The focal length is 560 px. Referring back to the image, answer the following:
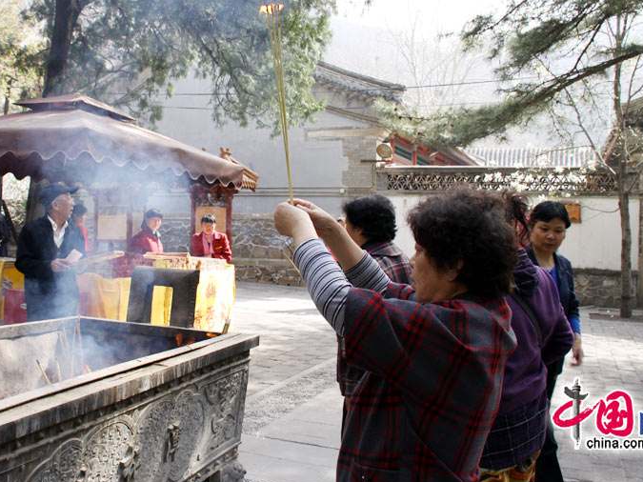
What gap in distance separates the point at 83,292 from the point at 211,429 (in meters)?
3.58

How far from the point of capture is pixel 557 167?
12802 mm

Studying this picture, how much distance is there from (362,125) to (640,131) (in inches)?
254

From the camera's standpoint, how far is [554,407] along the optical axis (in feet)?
16.2

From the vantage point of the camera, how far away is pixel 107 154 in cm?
531

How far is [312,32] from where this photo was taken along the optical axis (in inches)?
407

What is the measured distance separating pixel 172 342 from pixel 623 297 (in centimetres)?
1057

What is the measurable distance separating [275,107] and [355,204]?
865 centimetres

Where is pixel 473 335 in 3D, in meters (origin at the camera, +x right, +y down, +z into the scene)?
(0.34, 0.21, 1.24)

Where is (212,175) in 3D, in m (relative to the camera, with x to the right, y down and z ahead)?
(-1.22, -0.73, 6.32)

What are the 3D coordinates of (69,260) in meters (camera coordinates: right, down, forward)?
(-2.02, 0.16, 4.46)

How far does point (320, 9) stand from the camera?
9977 mm

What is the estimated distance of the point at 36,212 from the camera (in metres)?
7.90

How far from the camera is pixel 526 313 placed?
187 cm

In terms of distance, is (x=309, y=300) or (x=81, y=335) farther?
(x=309, y=300)

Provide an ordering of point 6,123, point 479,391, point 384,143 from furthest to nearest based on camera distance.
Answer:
point 384,143 > point 6,123 > point 479,391

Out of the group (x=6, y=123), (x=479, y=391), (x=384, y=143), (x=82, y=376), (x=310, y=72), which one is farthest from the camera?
(x=384, y=143)

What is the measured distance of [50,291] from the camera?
458 centimetres

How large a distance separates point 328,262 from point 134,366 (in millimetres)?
1174

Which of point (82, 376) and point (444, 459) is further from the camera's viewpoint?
point (82, 376)

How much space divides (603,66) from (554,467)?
15.9ft

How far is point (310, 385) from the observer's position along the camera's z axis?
5.41 metres

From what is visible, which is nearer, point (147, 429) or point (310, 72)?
point (147, 429)
